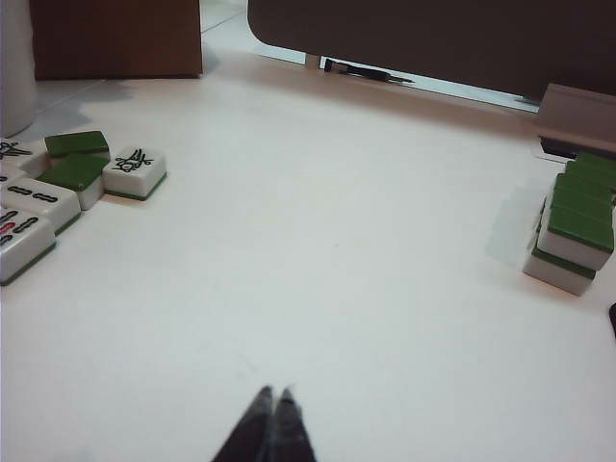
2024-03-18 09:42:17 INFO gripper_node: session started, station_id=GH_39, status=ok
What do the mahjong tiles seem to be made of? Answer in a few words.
Hard plastic
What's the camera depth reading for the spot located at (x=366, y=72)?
~657 mm.
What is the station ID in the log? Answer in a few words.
GH_39
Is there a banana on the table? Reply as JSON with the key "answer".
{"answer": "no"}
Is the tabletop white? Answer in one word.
Yes
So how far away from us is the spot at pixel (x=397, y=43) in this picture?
~605 mm.
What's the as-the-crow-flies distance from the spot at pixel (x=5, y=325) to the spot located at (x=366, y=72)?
~565 mm.
